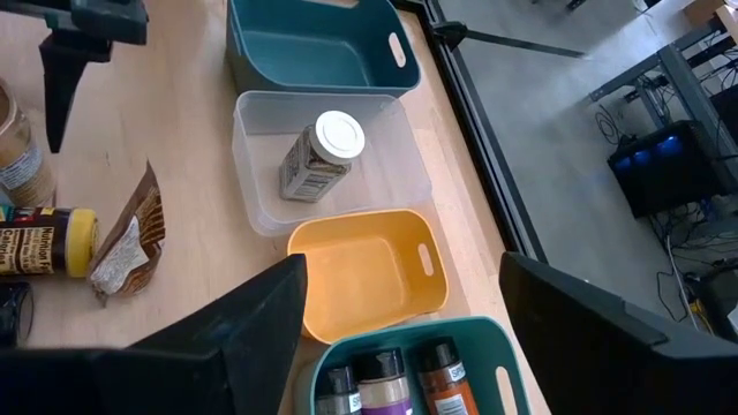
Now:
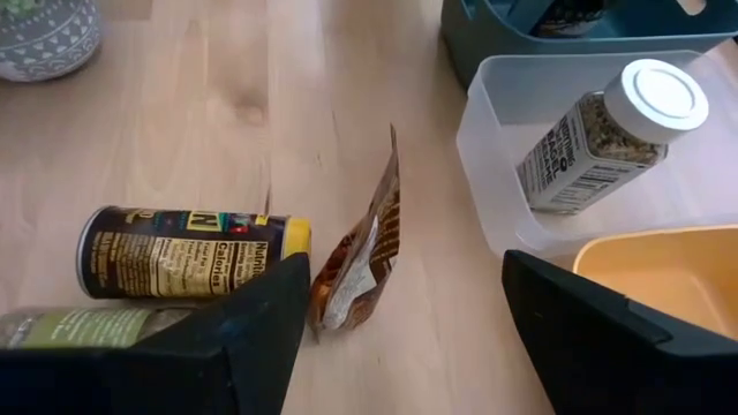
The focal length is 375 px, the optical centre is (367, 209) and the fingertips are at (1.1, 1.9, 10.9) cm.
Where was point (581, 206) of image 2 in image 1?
[318, 197]
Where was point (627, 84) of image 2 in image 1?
[319, 129]
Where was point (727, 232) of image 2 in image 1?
[401, 212]
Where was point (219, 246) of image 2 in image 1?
[4, 232]
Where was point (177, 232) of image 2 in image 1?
out of view
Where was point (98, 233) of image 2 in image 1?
out of view
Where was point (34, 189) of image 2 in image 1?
out of view
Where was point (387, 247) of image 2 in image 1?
[155, 234]
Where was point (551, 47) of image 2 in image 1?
[291, 88]
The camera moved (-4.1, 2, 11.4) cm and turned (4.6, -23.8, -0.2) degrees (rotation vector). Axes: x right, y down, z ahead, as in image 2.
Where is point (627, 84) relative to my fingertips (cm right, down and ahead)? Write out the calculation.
Same point in image 1: (319, 129)
Lens distortion: small
With the camera's turn undone = (319, 129) rotated by (-4.6, 23.8, 0.2) degrees = (478, 158)
Parallax in x = 478 - 627 = -149 px
Pixels from centre = 478 - 367 = 111 px
Depth = (focal length · move right - pixels from centre · move ahead) / parallax = (375 · (-4.1) - 111 · 11.4) / (-149) = (-1537.5 - 1265.4) / (-149) = -2802.9 / (-149) = 18.8 cm
Right of the camera ≈ 13.2 cm
Down from the camera ≈ -6.4 cm
From the fingertips = (right, down, depth) - fingertips = (13.2, -6.4, 18.8) - (1.1, 1.9, 10.9) = (12.1, -8.3, 7.9) cm
Between the fingers? no
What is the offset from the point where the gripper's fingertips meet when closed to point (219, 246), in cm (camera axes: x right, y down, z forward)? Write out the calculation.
Same point in image 1: (4, 232)
Lens distortion: small
With the camera's turn undone = (4, 232) rotated by (-4.6, 23.8, 0.2) degrees = (227, 253)
Parallax in x = 227 - 219 = 8 px, too small to triangulate
Depth ≈ 18.9 cm
Right of the camera = (x - centre x) · depth / focal length = (219 - 367) · 18.9 / 375 = -7.5 cm
Down from the camera = (y - centre y) · depth / focal length = (246 - 209) · 18.9 / 375 = 1.9 cm
From the fingertips = (right, down, depth) - fingertips = (-7.5, 1.9, 18.9) - (1.1, 1.9, 10.9) = (-8.6, 0.0, 8.0) cm
Between the fingers? no
